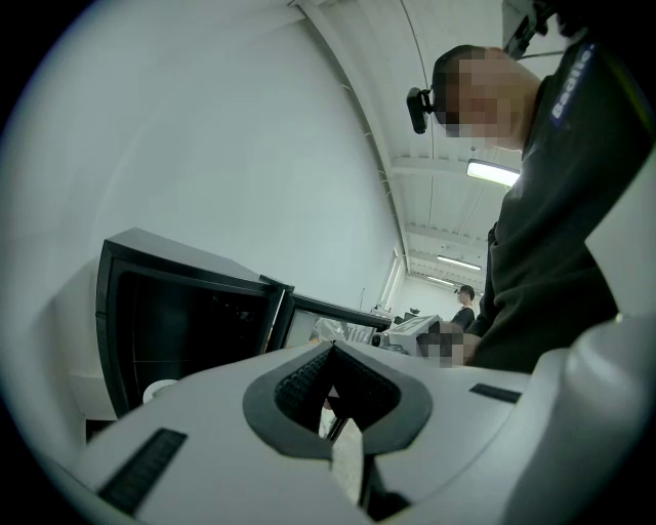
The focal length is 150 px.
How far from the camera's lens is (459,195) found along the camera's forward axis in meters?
1.931

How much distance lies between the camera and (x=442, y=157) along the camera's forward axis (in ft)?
4.905

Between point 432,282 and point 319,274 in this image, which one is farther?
point 432,282

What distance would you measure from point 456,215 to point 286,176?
3.135 metres

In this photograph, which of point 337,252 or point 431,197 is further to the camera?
point 431,197

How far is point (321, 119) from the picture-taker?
93.5 cm

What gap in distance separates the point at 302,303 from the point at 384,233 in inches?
106.71

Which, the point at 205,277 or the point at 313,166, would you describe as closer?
the point at 205,277

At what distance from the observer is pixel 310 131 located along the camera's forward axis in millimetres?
894

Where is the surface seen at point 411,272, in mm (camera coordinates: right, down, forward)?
(2794, 329, 4913)

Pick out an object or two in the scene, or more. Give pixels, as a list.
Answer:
- fridge [183, 317]
- plate [158, 389]

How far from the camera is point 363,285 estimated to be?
8.012 feet

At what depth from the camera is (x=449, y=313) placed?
407.1 centimetres

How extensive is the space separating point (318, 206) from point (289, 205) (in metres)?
0.294

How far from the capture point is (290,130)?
77.7cm

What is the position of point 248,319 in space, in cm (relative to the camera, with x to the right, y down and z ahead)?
(-21.4, 15.1, 36.9)

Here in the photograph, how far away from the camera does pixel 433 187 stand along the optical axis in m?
2.088

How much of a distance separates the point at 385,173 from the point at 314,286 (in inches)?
75.23
